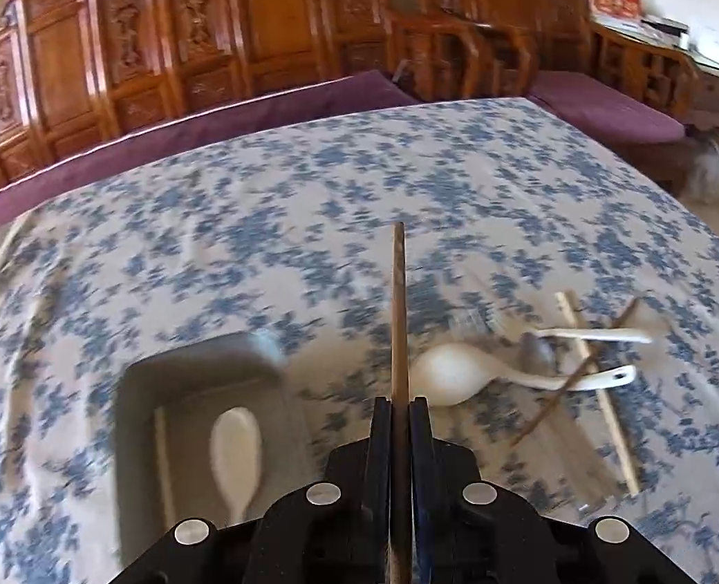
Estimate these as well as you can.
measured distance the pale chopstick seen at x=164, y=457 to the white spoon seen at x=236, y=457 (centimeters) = 6.5
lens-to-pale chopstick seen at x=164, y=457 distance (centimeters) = 26.8
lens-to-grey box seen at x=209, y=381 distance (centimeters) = 30.2
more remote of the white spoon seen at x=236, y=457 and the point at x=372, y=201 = point at x=372, y=201
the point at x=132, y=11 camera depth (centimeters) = 94.9
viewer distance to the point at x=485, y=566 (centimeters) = 6.3
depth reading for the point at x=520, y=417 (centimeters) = 27.7
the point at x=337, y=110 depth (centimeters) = 101.2
